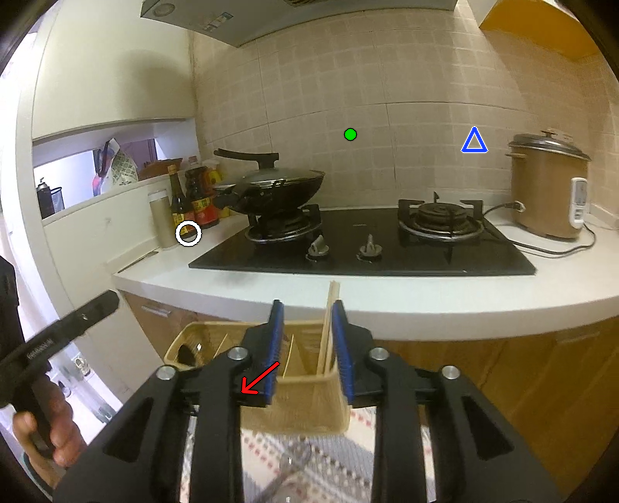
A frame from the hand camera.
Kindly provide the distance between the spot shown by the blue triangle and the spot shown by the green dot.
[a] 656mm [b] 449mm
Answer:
[b]
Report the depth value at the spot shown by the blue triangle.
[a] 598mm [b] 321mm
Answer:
[a]
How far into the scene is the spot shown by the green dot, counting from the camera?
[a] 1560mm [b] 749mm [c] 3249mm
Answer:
[b]
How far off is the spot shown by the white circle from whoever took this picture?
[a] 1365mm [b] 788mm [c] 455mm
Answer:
[b]
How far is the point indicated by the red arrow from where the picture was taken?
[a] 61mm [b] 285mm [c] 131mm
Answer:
[a]
